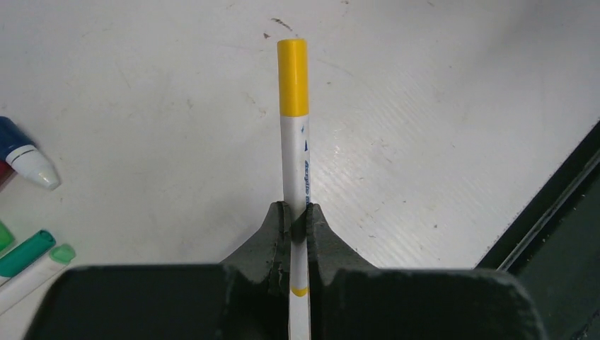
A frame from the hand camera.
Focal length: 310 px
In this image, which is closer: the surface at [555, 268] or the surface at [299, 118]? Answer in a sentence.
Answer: When the surface at [555, 268] and the surface at [299, 118] are compared by distance to the camera, the closer is the surface at [299, 118].
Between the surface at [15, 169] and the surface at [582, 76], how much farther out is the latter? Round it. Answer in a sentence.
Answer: The camera's distance to the surface at [582, 76] is greater than its distance to the surface at [15, 169] by 8 centimeters.
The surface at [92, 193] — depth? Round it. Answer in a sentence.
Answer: Seen from the camera, the surface at [92, 193] lies at a depth of 20 centimeters.
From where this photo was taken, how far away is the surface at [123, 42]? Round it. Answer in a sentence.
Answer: Along the camera's viewing axis, the surface at [123, 42] is 22 centimeters out.
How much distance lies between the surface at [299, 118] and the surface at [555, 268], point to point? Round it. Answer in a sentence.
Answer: The distance separating the surface at [299, 118] and the surface at [555, 268] is roughly 24 centimeters.
